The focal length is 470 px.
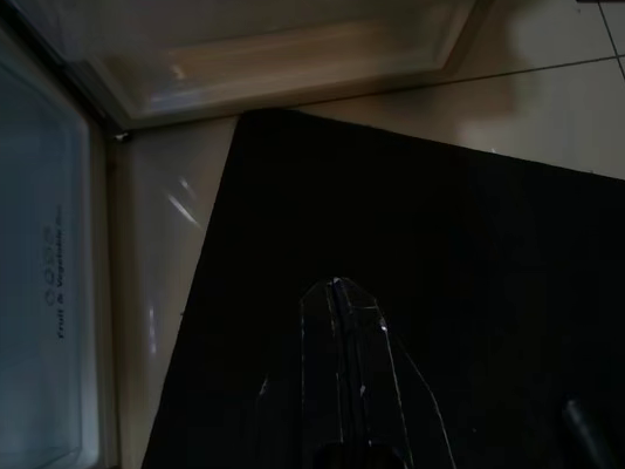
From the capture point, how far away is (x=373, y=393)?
0.070 meters

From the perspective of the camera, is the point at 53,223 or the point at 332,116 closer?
the point at 53,223

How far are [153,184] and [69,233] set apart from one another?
160 mm

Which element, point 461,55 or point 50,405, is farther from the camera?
point 461,55

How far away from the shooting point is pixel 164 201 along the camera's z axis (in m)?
0.684

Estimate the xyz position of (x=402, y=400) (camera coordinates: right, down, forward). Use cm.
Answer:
(1.4, 2.5, 7.2)

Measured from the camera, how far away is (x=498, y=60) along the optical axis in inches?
29.49

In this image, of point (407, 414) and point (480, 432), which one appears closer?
point (407, 414)

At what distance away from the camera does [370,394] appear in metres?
0.070

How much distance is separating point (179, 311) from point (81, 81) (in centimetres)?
31.6

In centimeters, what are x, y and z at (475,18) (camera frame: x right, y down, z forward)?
(19.7, -26.1, 57.3)

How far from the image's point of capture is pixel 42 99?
54.5 cm

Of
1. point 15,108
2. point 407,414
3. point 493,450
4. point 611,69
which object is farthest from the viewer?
point 611,69

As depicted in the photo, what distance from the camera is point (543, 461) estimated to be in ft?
1.955

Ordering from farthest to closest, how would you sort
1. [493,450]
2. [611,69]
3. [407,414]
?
[611,69] > [493,450] > [407,414]

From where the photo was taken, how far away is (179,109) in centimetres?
64.8

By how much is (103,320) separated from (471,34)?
601 mm

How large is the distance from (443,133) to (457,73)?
105mm

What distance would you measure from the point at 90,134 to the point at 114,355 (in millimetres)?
305

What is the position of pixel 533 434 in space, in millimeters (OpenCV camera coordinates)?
(284, 257, 603)

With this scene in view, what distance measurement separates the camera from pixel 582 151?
70.9 centimetres

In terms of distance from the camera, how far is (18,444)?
0.436 metres

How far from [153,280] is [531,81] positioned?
2.125 ft
